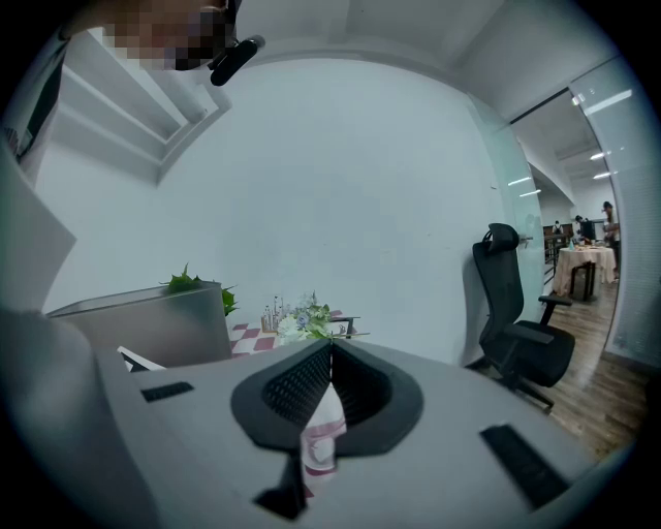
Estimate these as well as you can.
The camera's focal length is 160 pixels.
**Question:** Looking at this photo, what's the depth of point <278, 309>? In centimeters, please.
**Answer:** roughly 54.7 cm

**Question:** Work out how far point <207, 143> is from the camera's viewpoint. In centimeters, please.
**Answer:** roughly 61.9 cm

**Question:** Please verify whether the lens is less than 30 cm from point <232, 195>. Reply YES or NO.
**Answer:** NO

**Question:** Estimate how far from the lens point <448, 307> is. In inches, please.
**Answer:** roughly 29.1 in

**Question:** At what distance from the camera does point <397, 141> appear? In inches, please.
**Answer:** roughly 27.5 in

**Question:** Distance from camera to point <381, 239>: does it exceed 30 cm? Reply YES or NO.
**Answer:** YES

